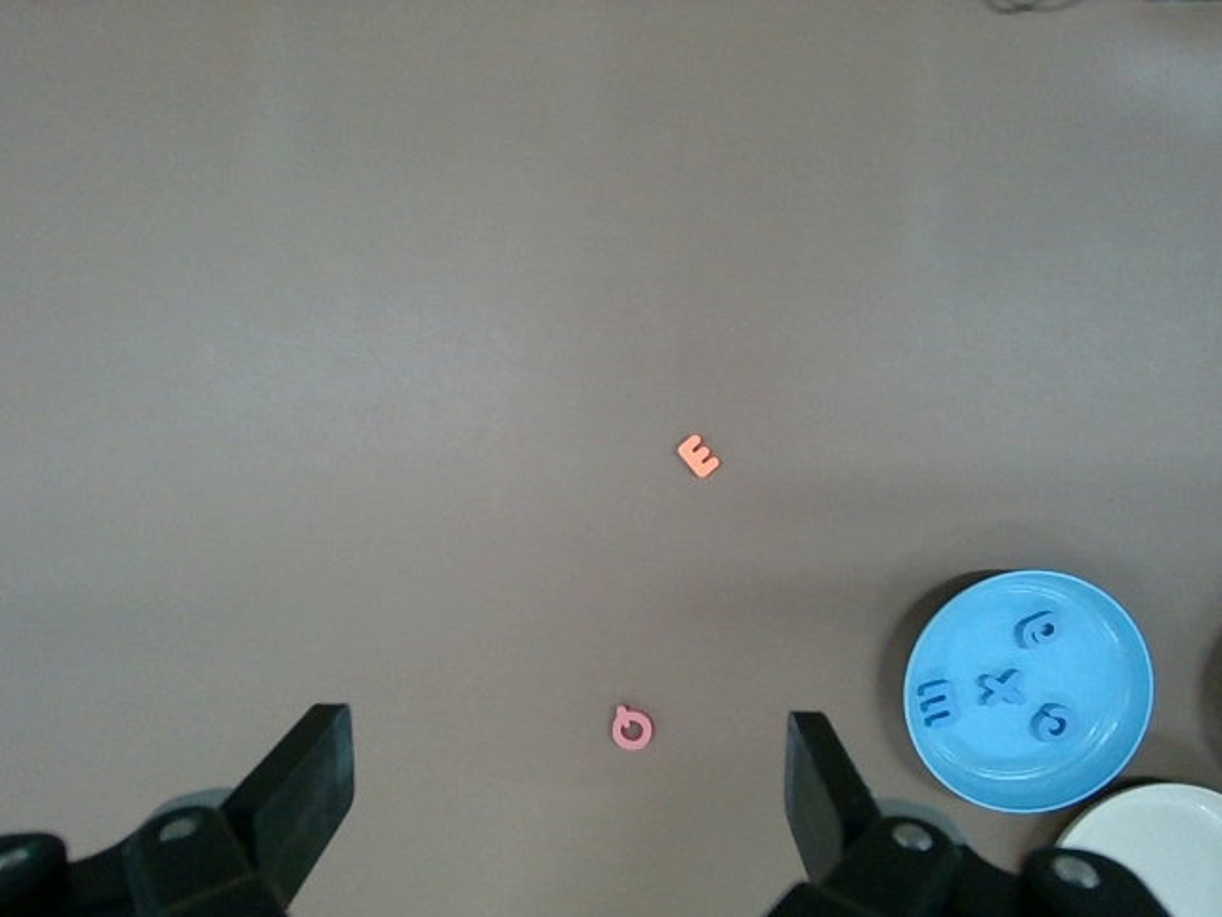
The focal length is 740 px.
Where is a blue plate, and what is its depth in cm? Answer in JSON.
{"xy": [1028, 682], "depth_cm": 60.4}
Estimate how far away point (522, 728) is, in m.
0.618
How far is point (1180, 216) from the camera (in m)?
0.586
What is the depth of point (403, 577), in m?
0.611
